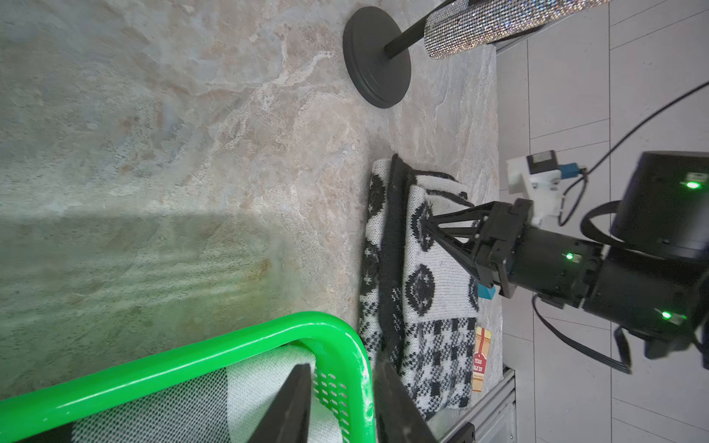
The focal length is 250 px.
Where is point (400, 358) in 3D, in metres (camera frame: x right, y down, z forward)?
(0.066, 0.158, 0.316)

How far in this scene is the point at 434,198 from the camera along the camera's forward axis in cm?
35.9

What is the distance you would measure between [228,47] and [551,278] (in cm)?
35.8

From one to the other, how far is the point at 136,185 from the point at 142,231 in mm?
32

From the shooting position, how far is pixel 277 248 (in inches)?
9.80

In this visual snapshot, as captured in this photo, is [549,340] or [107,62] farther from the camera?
[549,340]

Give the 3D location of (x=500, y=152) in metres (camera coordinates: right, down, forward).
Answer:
(0.369, -0.166, 0.600)

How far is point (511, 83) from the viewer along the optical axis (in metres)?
0.58

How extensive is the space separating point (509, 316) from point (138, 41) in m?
0.78

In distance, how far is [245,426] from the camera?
17.1 cm

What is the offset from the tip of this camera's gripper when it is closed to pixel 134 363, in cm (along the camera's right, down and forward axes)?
(-10.4, 1.2, 2.4)

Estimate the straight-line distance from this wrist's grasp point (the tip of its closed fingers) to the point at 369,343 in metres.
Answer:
0.22

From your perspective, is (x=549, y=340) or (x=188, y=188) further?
(x=549, y=340)

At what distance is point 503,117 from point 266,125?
0.59 meters

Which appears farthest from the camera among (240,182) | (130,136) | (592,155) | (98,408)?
(592,155)

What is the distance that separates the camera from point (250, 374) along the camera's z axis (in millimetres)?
182

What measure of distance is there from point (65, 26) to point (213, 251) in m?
0.17

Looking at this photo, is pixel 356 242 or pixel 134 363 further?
pixel 356 242

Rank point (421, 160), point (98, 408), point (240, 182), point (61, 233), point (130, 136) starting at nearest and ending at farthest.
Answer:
point (98, 408) < point (61, 233) < point (130, 136) < point (240, 182) < point (421, 160)

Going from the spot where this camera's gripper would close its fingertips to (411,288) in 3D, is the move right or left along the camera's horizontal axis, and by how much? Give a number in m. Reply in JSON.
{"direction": "right", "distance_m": 0.079}

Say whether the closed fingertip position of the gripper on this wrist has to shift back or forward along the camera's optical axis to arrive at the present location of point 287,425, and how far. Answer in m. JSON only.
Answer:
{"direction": "back", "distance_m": 0.030}

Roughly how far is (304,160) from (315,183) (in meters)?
0.03

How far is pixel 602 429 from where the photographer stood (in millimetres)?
498

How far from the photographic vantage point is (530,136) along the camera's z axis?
1.843 feet

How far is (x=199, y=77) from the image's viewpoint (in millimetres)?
208

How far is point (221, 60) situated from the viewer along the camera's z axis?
0.717 ft

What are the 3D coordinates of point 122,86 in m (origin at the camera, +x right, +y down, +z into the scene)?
(-0.164, -0.095, 0.179)
